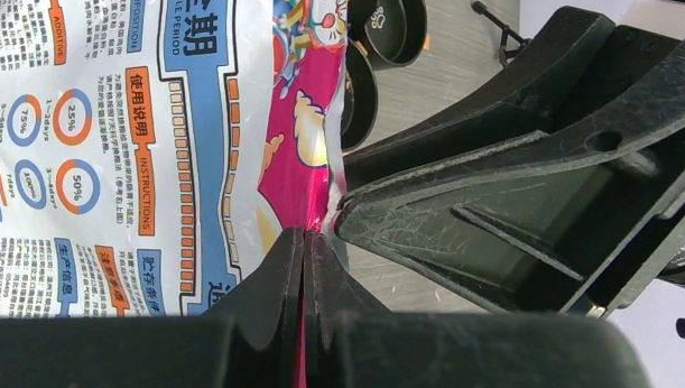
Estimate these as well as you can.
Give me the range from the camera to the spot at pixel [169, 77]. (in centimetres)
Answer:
16.6 centimetres
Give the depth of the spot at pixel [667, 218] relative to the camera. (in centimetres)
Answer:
15.7 centimetres
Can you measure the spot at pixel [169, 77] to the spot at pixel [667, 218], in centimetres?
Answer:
16.9 centimetres
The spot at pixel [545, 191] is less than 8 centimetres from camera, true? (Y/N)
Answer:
N
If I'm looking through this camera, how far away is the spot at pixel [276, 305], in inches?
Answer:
3.3 inches
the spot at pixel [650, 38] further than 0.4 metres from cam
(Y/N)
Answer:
N
